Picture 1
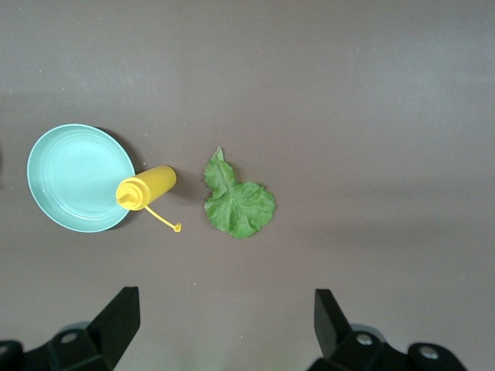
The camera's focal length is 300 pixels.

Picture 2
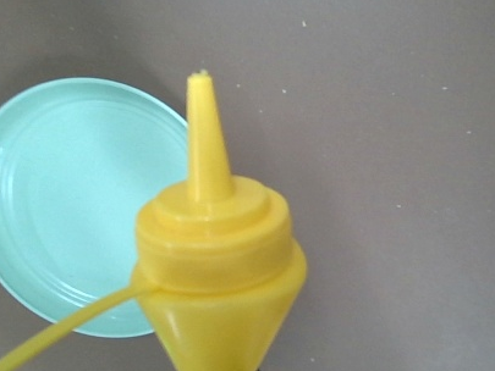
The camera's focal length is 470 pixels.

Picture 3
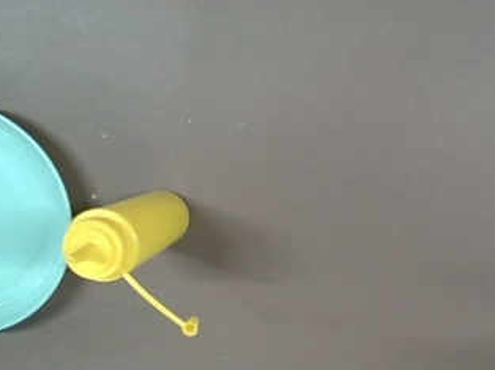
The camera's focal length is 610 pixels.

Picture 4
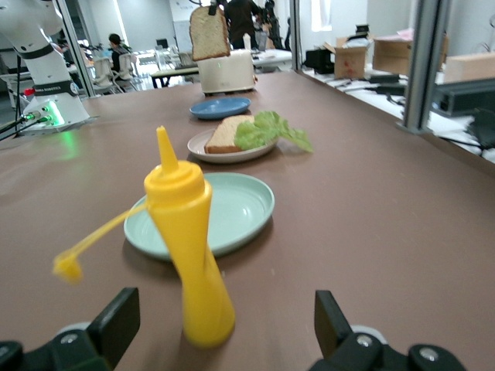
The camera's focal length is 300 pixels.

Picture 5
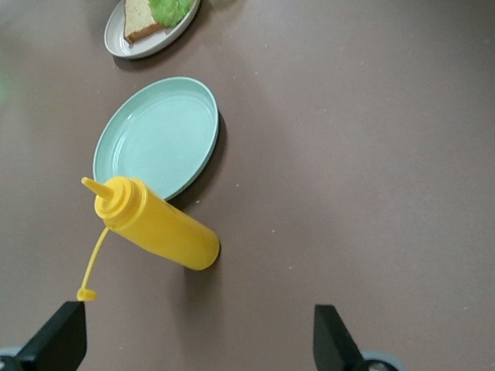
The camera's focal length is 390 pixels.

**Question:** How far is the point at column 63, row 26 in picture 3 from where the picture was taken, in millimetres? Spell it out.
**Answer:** Five hundred thirty-eight millimetres.

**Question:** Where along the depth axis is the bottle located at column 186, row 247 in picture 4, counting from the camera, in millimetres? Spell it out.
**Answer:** Two hundred millimetres.

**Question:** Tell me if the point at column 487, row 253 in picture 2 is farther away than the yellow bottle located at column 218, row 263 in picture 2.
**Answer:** Yes.

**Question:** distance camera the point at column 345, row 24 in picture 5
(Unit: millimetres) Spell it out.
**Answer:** Four hundred eighty-six millimetres.

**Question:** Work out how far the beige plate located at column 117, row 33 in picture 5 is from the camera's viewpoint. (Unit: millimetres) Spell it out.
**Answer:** Six hundred seventy-nine millimetres.

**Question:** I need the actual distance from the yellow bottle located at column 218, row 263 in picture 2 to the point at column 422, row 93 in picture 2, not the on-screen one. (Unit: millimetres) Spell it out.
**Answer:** Two hundred seventy-three millimetres.

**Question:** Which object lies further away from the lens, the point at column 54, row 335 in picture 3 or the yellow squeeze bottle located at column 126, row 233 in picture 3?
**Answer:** The point at column 54, row 335 in picture 3.

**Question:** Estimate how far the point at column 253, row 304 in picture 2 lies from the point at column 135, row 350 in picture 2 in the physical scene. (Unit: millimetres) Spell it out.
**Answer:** Three hundred thirty-two millimetres.

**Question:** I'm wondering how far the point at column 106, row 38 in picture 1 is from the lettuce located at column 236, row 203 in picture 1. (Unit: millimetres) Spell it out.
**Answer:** Three hundred fifty-nine millimetres.

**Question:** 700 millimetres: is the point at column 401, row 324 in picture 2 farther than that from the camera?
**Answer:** No.

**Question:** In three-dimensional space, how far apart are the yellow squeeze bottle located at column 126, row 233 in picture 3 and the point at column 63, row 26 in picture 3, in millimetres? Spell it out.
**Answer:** Two hundred twenty millimetres.

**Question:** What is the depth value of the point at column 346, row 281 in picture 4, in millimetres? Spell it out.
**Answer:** Two hundred ninety-one millimetres.

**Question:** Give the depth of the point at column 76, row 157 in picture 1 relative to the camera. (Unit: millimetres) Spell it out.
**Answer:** Five hundred forty-four millimetres.

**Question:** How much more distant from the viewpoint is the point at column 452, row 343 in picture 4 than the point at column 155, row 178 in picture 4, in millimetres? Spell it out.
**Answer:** Thirty-five millimetres.

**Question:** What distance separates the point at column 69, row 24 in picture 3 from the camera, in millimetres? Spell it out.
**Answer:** Five hundred thirty-seven millimetres.

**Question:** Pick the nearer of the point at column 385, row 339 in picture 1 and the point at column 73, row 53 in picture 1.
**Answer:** The point at column 73, row 53 in picture 1.

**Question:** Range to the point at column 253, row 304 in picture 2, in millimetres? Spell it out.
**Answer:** One hundred twelve millimetres.

